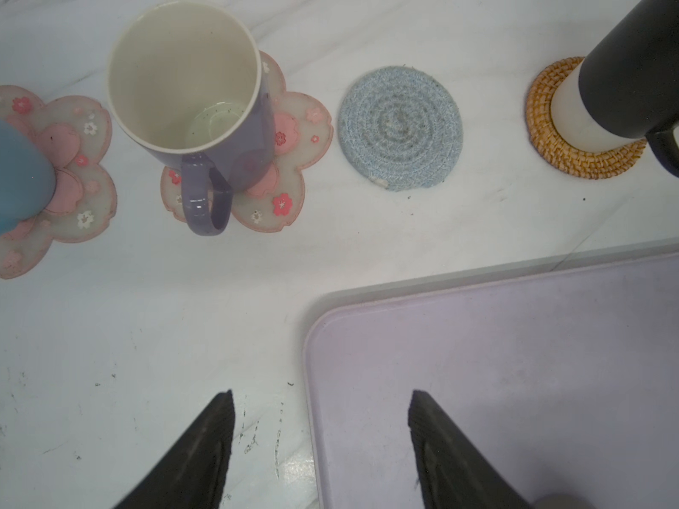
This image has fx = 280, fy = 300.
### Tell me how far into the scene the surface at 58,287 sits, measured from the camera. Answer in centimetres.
21.6 cm

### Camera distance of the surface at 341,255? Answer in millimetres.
236 mm

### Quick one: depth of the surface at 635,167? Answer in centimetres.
26.6 cm

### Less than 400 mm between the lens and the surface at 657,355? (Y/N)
Y

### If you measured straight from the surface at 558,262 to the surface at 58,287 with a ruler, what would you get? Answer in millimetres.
408 mm

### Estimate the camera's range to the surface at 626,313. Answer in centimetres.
24.6 cm

